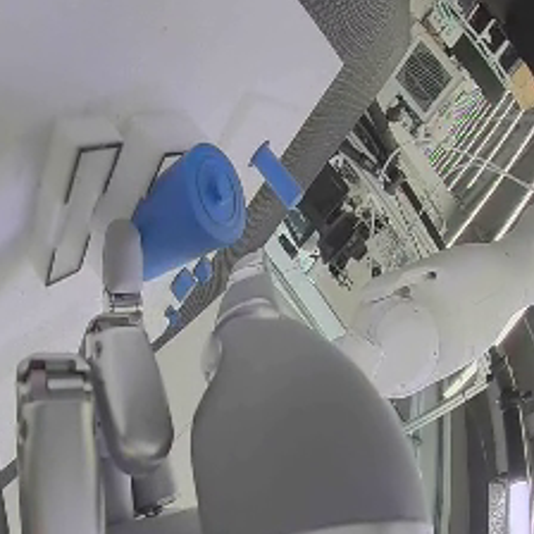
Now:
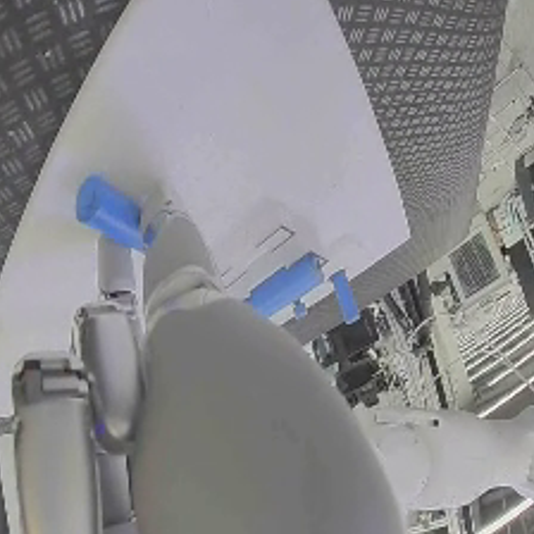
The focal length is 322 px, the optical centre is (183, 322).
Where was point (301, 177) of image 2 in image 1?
[86, 54]
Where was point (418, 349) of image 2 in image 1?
[391, 185]
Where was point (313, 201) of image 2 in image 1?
[146, 78]
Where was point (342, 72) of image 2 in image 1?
out of view
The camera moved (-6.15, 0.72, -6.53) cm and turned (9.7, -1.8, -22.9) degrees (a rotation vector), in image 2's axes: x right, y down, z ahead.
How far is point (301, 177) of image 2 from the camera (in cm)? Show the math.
Match in image 1: (86, 54)
Lens distortion: too large to triangulate
Estimated depth ≈ 15.1 cm
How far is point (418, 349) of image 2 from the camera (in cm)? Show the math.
Match in image 1: (391, 185)
Lens distortion: too large to triangulate
Estimated depth ≈ 70.1 cm
